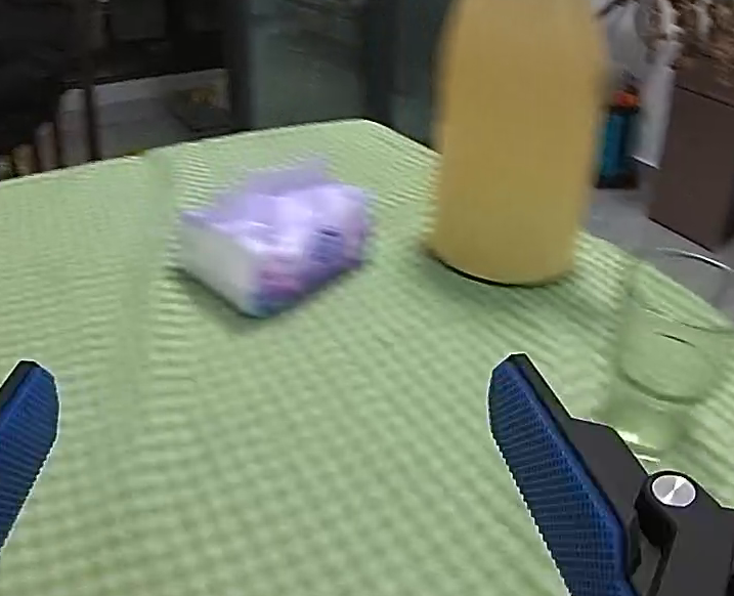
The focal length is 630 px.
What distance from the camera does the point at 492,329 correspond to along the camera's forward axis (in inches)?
18.74

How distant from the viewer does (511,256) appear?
51.5 cm

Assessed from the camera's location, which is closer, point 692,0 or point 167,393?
point 167,393

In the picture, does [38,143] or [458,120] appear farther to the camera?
[38,143]

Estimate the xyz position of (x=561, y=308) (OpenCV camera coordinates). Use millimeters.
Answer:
(159, 12, 502)

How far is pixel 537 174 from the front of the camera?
18.88 inches

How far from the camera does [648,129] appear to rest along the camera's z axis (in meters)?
2.526

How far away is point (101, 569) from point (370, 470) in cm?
15.6

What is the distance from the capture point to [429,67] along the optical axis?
2616 mm

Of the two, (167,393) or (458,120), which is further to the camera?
(458,120)

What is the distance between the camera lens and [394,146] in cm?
79.7

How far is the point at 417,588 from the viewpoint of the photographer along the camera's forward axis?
290mm

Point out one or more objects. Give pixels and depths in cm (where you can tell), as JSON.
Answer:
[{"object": "purple tissue pack", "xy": [275, 239], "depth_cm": 45.9}, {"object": "clear glass", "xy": [670, 362]}, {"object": "yellow jug", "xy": [521, 100], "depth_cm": 45.2}]

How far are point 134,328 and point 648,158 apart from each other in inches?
103.40

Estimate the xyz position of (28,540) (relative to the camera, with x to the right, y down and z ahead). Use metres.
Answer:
(-0.171, 0.135, 0.283)

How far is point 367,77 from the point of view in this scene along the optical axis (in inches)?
97.80

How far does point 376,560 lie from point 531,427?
22.3 centimetres

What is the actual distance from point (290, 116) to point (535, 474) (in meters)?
2.447
